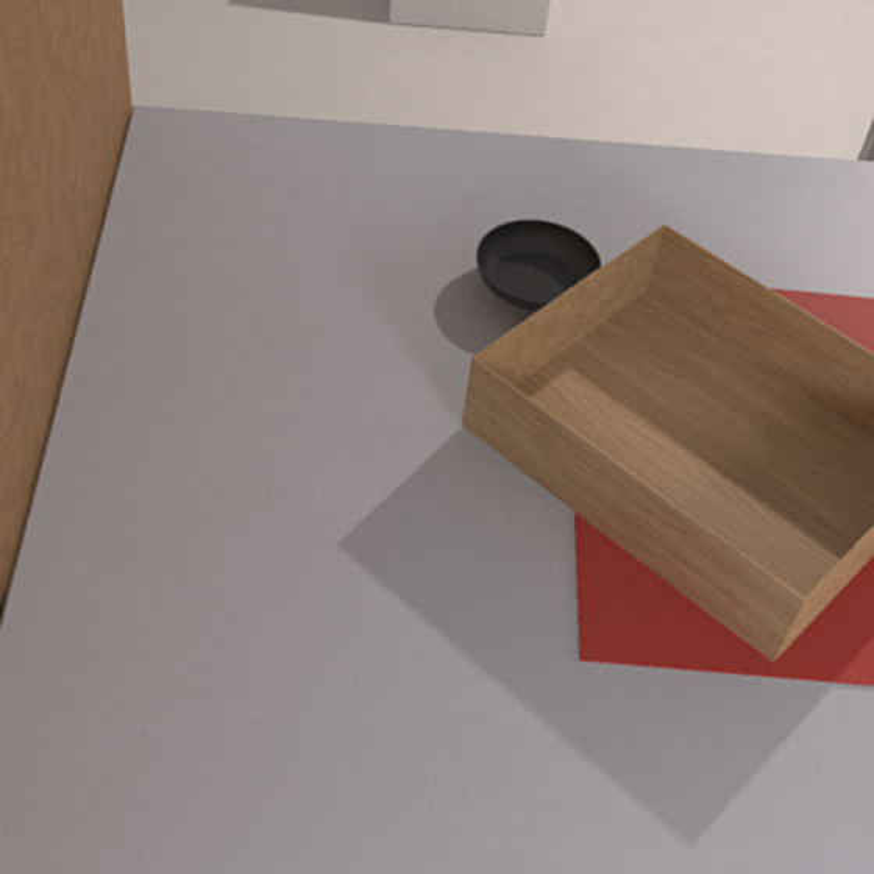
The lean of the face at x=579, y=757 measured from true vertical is 90°.
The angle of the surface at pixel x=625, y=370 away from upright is 90°.
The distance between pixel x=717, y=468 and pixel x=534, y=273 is 0.25 m.
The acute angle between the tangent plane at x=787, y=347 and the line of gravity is 0°.
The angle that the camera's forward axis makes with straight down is 42°.
